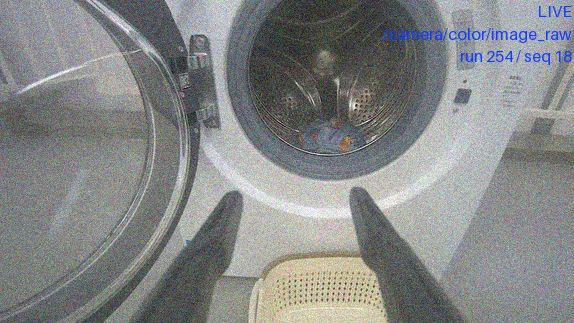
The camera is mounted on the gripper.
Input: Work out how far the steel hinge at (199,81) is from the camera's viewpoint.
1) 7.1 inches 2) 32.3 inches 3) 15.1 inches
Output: 3
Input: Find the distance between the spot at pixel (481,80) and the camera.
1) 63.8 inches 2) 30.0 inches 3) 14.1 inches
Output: 3
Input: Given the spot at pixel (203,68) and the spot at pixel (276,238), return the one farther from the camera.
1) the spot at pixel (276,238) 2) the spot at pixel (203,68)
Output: 1
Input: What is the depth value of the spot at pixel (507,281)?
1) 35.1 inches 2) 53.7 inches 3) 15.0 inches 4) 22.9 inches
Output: 4
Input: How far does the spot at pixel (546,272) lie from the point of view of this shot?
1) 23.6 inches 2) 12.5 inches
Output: 1
